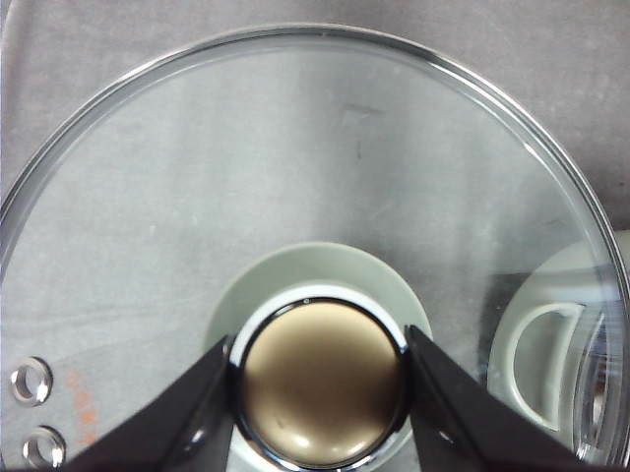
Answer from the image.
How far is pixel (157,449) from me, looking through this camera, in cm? Seen from the camera, pixel (157,449) lies at a depth of 7.1 centimeters.
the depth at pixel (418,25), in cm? Along the camera's viewing axis, pixel (418,25) is 42.4 centimeters out.
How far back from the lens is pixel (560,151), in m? The distance between the lens and pixel (560,151) is 0.168 meters.
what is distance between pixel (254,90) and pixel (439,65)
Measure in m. As the crow flies, pixel (254,90) to pixel (439,65) is 0.270 meters.
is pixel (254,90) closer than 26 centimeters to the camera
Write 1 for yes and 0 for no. 0
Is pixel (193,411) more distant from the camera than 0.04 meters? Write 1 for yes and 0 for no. 1
